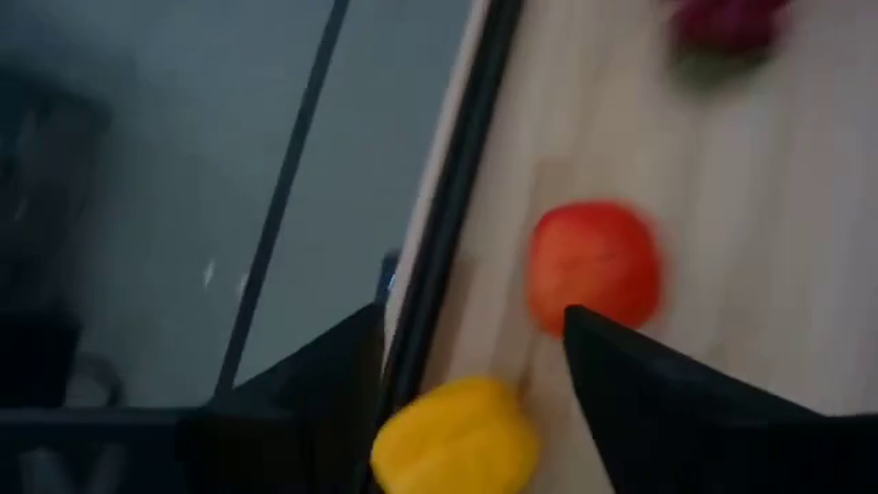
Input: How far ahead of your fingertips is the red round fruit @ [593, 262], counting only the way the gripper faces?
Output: 9.1cm
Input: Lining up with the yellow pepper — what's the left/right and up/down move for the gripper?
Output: 0.4cm left; 11.1cm down
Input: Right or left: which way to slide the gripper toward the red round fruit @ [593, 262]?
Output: right
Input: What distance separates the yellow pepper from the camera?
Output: 22.0cm
